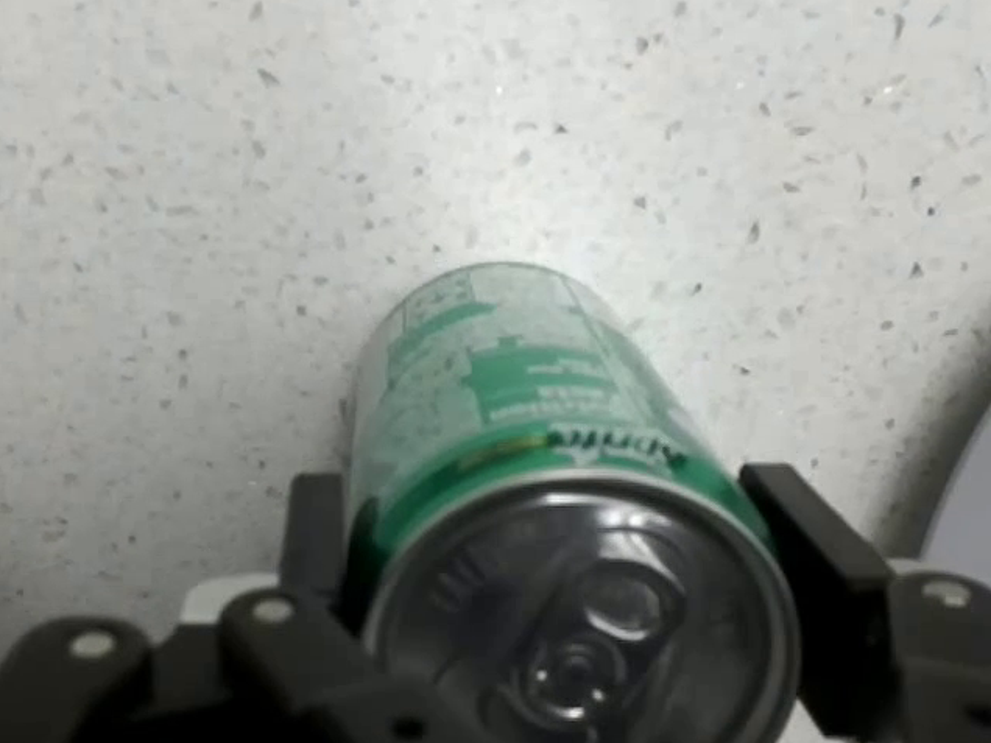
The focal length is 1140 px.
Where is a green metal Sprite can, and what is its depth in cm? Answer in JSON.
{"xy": [567, 577], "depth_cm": 13.9}
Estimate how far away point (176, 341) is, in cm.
23.6
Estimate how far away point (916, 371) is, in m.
0.230
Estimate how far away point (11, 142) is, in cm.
22.3
